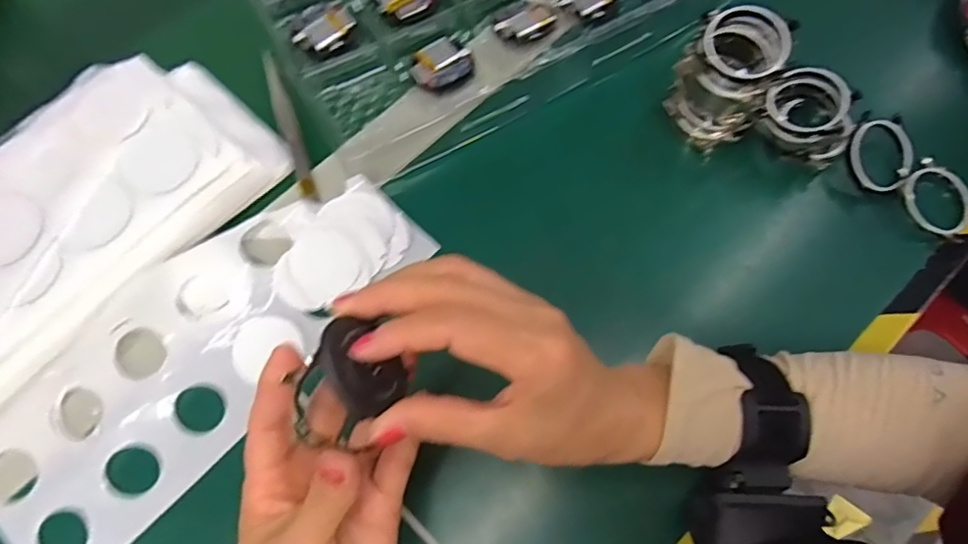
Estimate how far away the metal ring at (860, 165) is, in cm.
36.7
